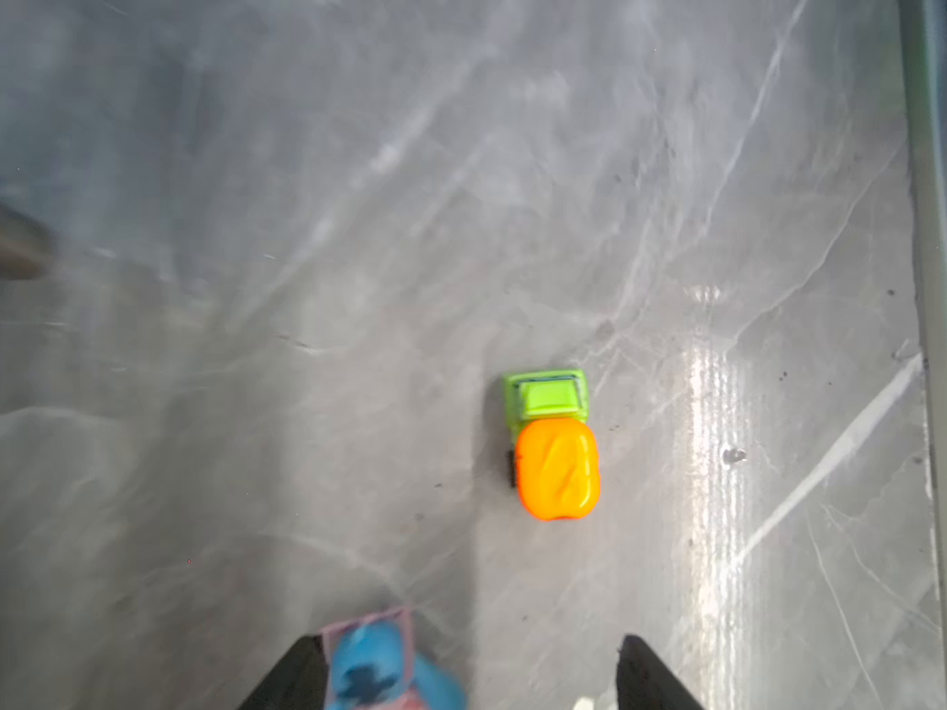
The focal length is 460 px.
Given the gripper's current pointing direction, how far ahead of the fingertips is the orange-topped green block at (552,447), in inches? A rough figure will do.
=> Roughly 2 in.
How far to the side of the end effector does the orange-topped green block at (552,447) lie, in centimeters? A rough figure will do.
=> Right by 3 cm.
